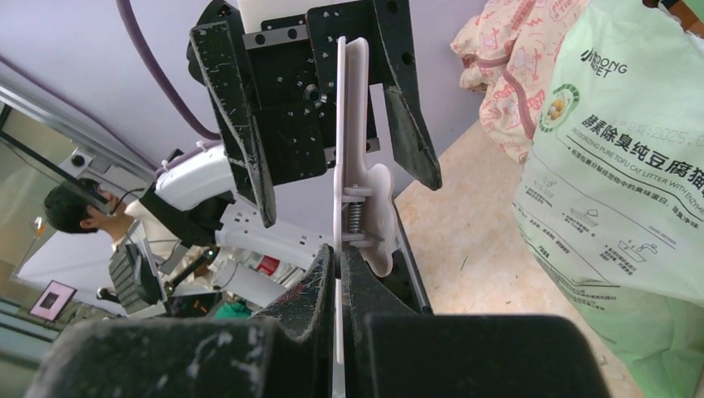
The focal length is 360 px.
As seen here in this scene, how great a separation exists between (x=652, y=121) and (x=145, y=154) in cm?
84.7

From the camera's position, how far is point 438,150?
840 millimetres

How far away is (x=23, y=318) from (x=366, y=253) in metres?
4.402

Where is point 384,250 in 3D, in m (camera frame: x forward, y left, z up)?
(0.156, -0.014, -0.021)

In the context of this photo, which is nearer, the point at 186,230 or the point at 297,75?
the point at 297,75

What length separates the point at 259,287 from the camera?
0.883 m

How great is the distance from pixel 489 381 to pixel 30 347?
15.143 feet

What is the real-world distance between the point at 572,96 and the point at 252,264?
87.3 cm

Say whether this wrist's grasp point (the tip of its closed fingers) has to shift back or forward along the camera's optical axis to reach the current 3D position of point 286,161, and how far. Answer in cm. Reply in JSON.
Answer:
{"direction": "forward", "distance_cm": 8.7}

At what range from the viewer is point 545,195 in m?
0.344

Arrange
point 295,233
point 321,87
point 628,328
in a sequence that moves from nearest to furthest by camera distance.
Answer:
point 321,87
point 628,328
point 295,233

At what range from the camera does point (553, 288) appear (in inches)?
17.28

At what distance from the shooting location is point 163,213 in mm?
502

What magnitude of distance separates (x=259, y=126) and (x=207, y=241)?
36.7 cm

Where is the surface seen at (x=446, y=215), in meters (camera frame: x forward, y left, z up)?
(0.672, -0.176, -0.026)

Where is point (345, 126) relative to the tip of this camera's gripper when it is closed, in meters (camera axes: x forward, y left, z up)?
(0.007, -0.001, 0.053)

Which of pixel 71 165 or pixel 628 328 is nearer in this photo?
pixel 628 328

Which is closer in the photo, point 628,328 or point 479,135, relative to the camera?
point 628,328

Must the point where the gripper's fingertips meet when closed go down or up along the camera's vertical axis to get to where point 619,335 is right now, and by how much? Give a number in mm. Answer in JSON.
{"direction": "down", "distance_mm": 95}

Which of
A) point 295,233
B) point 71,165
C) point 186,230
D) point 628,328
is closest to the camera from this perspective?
point 628,328

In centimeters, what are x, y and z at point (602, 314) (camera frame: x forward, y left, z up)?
(30.7, -21.6, -9.8)

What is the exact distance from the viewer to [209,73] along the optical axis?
19.5cm

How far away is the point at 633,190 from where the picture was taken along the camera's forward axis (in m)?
0.273

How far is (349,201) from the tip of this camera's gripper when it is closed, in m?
0.021

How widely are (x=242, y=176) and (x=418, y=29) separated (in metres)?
0.604

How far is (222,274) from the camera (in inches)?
33.30

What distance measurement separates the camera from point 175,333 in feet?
0.109
